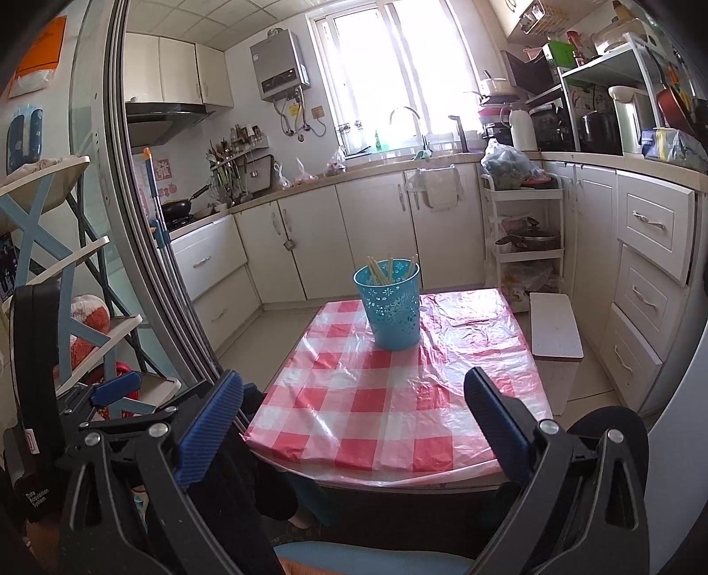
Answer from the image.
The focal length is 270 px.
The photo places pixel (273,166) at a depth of 1.83 metres.
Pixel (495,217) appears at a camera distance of 1.01 metres.
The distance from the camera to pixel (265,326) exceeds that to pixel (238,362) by 0.30 metres.
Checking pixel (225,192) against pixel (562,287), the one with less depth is pixel (562,287).
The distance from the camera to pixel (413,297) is 0.50 metres.
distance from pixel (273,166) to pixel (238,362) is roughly 1.42 metres
